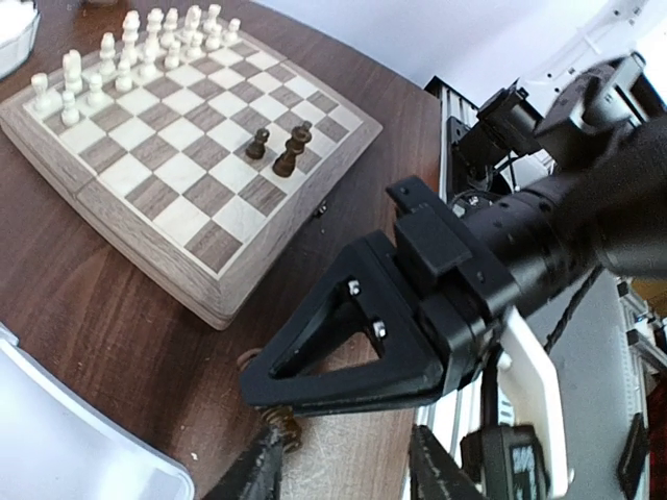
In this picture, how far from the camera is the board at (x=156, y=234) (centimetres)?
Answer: 21.1 centimetres.
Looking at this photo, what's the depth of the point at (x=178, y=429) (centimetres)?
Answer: 18.6 centimetres.
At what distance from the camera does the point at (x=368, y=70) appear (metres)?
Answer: 0.491 metres.
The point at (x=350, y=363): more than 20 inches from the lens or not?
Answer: No.
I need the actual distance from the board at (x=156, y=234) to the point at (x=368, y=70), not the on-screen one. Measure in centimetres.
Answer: 42.8 centimetres.
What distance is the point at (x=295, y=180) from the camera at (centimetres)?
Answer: 28.7 centimetres.
